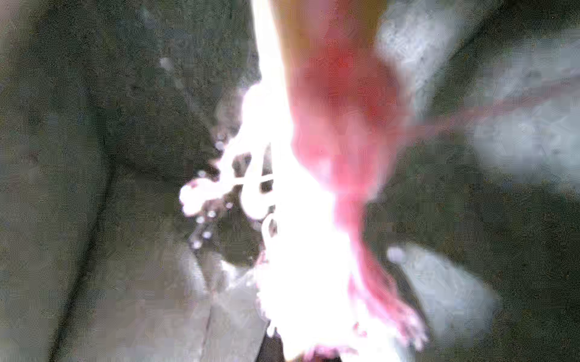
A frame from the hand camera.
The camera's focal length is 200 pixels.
Question: What distance separates the point at [318, 331] from the camera? Tell me briefly.
Answer: Looks like 71mm.

